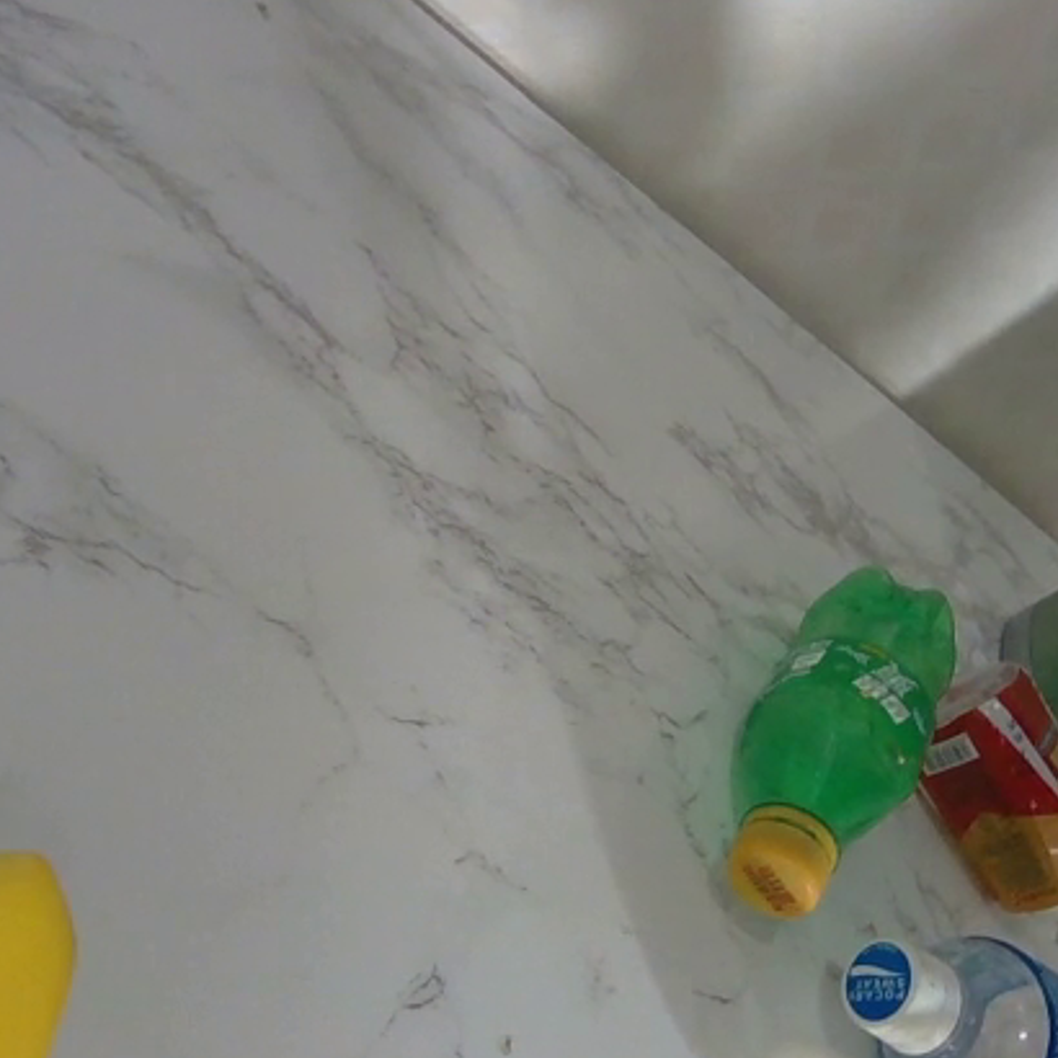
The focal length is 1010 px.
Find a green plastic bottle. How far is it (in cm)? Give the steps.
Pixel: (834, 736)
Opposite edges: (748, 709), (918, 779)
Size in pixels = √((918 − 748)² + (779 − 709)²) = 184 px
Physical size ≈ 6.0 cm
Distance from the camera = focal length × physical size / size in pixels = 1010 × 6.0 / 184 = 32.9 cm
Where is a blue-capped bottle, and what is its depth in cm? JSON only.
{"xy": [984, 1033], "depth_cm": 31.3}
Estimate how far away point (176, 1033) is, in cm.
20.5
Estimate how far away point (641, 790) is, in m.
0.33
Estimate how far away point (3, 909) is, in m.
0.09
